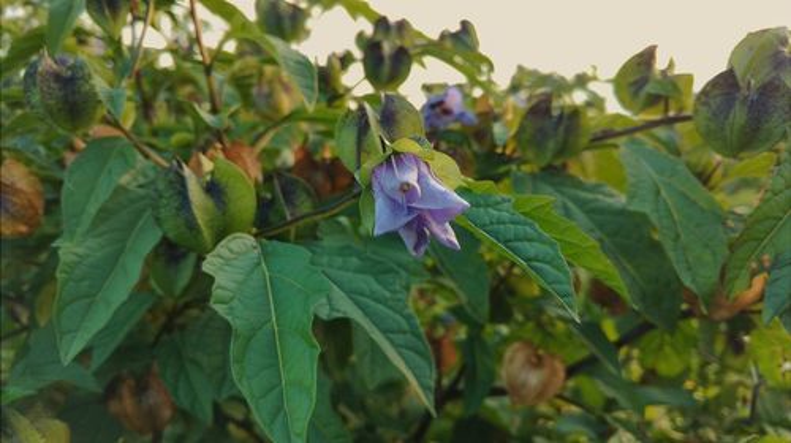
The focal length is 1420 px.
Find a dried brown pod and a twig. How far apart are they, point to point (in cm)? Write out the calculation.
Dried brown pod: at (140, 402), depth: about 53.3 cm
Twig: at (312, 215), depth: about 45.3 cm
Gap in the image plane: about 9.9 cm
Depth gap = 53.3 - 45.3 = 8.0 cm
Total distance = sqrt(gap in the image plane^2 + depth gap^2) = sqrt(9.9^2 + 8.0^2) = 12.7 cm
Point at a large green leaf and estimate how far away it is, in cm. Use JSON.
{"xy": [102, 268], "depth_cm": 47.0}
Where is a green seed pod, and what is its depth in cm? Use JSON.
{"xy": [185, 209], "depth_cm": 44.6}
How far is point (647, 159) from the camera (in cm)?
53.2
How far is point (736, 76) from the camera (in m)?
0.488
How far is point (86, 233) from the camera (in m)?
0.480
